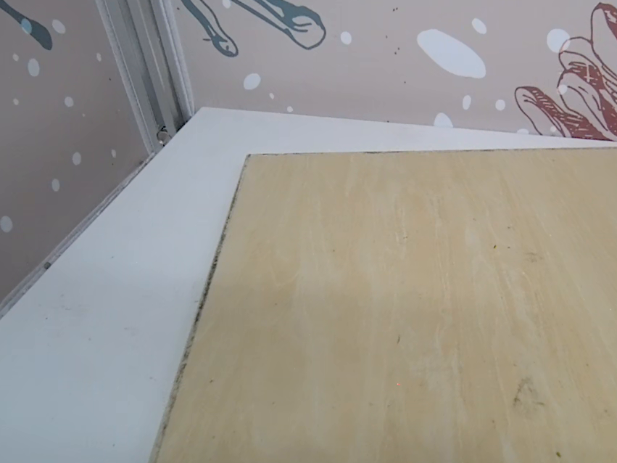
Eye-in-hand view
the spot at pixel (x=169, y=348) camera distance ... 27.0 centimetres.
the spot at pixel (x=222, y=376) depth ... 22.4 centimetres.
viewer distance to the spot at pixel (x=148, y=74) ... 49.2 centimetres.
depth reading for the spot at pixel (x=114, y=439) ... 23.2 centimetres.
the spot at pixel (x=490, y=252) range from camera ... 26.5 centimetres.
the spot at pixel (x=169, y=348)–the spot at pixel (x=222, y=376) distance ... 5.8 centimetres.
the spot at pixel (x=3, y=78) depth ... 37.9 centimetres.
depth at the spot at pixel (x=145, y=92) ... 49.8 centimetres.
